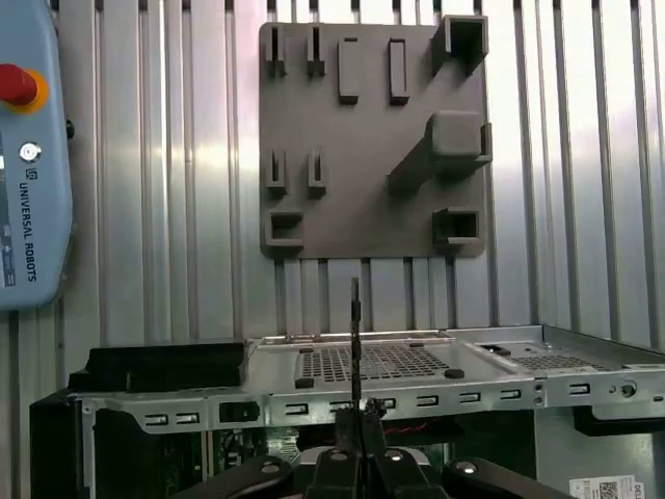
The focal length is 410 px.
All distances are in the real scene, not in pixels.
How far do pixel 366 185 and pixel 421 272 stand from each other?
0.308 ft

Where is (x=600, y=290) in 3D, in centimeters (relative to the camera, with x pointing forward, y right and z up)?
(38.8, 25.6, -3.4)

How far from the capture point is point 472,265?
1.246 ft

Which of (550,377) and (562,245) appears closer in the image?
(550,377)

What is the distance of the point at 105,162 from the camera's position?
14.51 inches

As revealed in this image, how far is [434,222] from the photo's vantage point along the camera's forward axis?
14.67 inches

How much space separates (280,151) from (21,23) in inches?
8.91

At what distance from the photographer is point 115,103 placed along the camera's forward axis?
1.216 ft

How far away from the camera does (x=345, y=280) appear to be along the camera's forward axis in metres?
0.373

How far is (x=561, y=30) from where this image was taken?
396 millimetres

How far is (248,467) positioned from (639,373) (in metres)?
0.213

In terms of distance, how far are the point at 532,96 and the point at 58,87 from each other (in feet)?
1.378

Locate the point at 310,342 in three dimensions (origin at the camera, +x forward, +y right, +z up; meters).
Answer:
(0.350, -0.018, -0.074)

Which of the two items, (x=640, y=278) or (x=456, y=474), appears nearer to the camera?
(x=456, y=474)

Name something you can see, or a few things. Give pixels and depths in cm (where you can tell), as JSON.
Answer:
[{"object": "ram", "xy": [355, 344]}, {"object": "teach pendant", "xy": [26, 156], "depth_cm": 32.3}]

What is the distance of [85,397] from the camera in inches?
8.10

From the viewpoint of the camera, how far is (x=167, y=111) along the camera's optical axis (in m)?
0.373

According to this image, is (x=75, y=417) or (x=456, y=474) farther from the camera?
(x=75, y=417)
